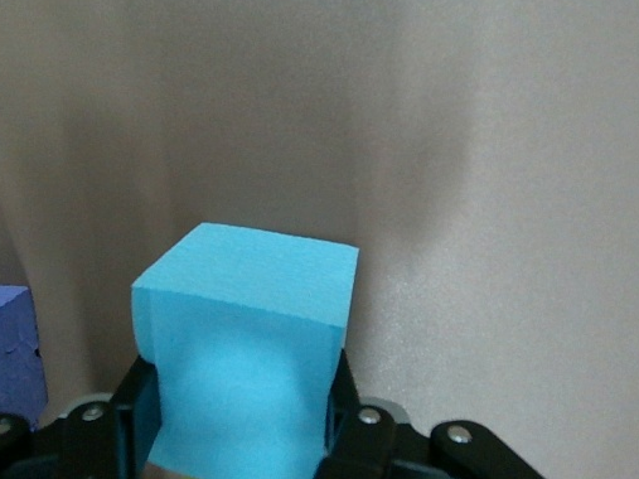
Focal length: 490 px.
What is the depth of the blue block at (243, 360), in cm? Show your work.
Physical size ≈ 5.4 cm
Endpoints: (137, 343), (333, 375)
Apparent size = sqrt((333 - 137)^2 + (375 - 343)^2) = 199 px
Depth = focal length * physical size / apparent size = 490 * 5.4 / 199 = 13.3 cm
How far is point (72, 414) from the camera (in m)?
0.116
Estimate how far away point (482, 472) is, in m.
0.095
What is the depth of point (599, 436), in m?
0.184
